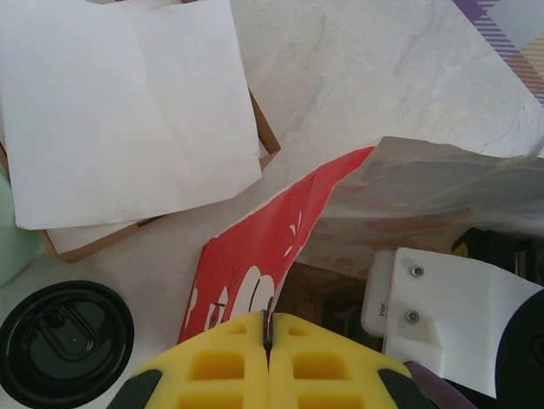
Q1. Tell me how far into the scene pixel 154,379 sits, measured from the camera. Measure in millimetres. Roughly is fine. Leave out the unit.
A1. 60

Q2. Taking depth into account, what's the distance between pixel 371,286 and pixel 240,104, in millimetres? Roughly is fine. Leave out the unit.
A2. 210

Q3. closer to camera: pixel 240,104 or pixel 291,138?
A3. pixel 240,104

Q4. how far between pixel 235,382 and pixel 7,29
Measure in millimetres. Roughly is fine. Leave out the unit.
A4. 329

